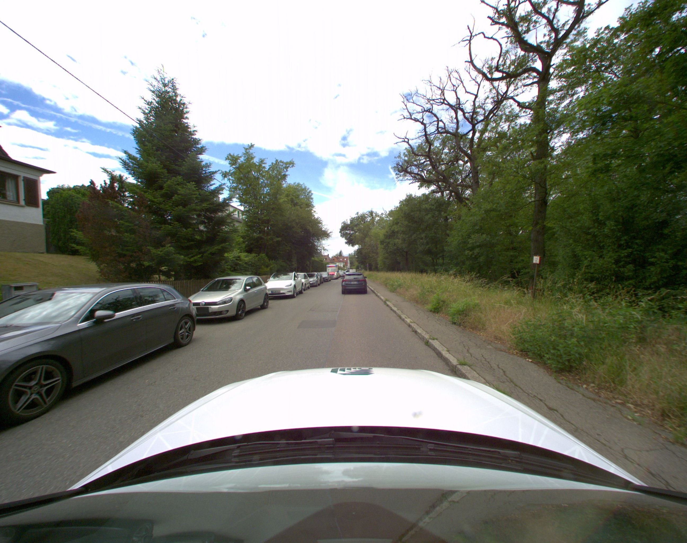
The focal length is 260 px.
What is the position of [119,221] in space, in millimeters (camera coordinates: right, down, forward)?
(-8414, -1742, 9443)

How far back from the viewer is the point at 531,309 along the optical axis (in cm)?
542

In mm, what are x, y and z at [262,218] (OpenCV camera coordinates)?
(-7723, -4596, 23211)

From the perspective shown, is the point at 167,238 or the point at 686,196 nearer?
the point at 686,196

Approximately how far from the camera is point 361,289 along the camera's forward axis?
637 inches

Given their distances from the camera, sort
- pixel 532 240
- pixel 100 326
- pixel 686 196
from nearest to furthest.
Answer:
pixel 100 326 < pixel 686 196 < pixel 532 240

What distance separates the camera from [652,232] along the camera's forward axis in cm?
734

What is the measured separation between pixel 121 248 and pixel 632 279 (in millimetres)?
16905

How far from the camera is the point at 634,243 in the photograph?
7.14 meters

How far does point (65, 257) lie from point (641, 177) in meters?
21.7

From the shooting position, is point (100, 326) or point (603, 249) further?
point (603, 249)

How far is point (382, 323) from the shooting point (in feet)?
24.4

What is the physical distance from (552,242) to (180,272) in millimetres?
18189

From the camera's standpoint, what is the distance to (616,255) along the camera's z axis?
732cm

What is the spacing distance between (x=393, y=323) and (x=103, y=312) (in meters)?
6.03

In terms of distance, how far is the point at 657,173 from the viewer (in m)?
5.96

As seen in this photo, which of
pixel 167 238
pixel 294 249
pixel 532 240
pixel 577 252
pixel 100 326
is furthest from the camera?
pixel 294 249

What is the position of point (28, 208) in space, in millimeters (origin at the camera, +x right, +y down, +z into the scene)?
(-16568, -3126, 13312)

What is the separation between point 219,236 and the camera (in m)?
11.9

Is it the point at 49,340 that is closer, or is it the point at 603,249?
the point at 49,340

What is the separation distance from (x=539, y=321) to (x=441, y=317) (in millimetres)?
3729

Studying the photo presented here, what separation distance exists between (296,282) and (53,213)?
496 inches

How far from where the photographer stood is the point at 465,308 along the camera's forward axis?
6.40 meters
